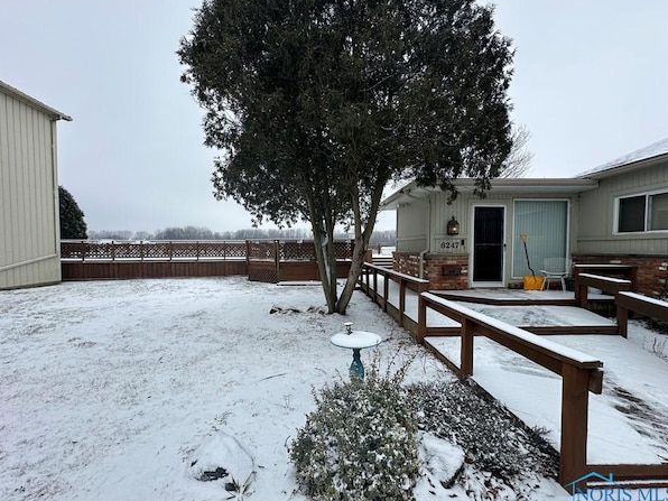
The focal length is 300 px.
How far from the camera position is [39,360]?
12.3 feet

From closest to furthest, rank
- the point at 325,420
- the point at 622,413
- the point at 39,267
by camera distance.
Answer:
1. the point at 325,420
2. the point at 622,413
3. the point at 39,267

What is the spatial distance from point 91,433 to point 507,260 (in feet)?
26.4

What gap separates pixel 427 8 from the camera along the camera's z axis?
4.26 m

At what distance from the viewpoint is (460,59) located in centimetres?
417

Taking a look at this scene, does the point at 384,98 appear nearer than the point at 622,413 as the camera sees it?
No

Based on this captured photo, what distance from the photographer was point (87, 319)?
5.63 metres

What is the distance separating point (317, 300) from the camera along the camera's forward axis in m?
7.36

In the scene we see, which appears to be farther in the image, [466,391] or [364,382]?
[466,391]

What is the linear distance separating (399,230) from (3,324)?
9.85 metres

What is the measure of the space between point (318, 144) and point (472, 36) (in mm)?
2605

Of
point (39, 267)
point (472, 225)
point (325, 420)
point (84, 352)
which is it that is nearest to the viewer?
point (325, 420)

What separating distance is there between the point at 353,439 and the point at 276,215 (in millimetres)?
10091

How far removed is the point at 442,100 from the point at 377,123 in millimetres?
868

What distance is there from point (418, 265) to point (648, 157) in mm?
4612

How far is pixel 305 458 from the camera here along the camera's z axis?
186 cm

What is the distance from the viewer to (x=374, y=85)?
13.3 feet

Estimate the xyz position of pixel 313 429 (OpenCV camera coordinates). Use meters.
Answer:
(-0.14, 1.23, 2.01)

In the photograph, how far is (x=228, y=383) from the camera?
3150 millimetres

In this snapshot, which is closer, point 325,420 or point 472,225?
point 325,420

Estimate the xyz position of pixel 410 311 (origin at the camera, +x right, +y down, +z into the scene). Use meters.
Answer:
(1.38, 1.09, 5.35)

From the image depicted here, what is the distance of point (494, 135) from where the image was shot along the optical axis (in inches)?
189

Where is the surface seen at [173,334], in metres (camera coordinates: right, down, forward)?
(-2.63, 1.38, 4.83)
